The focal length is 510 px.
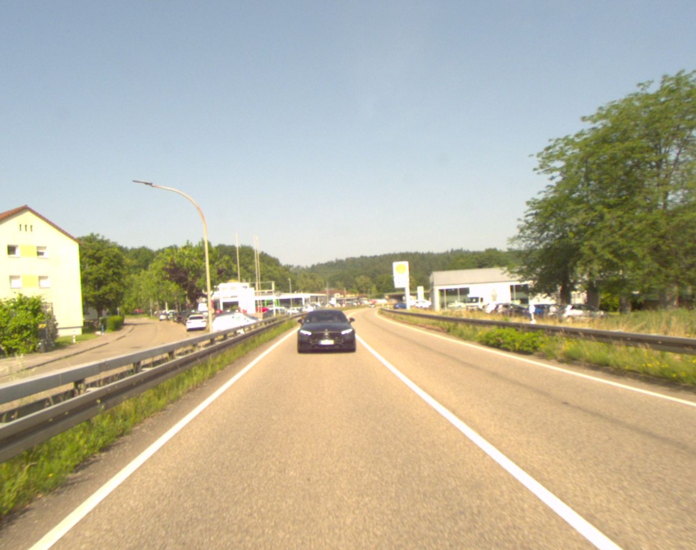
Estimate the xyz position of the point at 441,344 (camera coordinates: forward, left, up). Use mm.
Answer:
(20764, -3655, -2843)

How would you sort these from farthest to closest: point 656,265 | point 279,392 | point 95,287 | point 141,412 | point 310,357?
point 95,287 > point 656,265 > point 310,357 > point 279,392 > point 141,412

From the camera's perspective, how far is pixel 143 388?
281 inches

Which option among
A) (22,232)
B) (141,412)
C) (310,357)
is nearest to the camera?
(141,412)

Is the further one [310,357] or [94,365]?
[94,365]

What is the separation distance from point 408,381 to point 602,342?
4641mm

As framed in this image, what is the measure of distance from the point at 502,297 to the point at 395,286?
1444 cm

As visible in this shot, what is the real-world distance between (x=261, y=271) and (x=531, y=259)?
101 ft

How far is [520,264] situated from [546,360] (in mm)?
45267

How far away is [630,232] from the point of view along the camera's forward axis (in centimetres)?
3633

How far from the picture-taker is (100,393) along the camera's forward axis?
264 inches

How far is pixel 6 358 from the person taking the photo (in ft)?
77.2

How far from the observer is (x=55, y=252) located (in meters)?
43.8

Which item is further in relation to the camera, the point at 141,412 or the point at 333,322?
the point at 333,322

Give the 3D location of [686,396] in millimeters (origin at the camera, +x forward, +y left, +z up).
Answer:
(8726, -5477, -2017)

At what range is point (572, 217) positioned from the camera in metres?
44.8

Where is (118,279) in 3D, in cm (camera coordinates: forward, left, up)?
(6891, 3225, -67)

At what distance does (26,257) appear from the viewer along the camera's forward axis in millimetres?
41647

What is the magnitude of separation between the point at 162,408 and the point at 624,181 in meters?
38.8

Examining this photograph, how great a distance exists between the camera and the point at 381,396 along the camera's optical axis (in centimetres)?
925

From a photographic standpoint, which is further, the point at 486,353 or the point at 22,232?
the point at 22,232

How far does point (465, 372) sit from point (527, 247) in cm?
4841

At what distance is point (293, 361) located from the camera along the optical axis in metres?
15.1
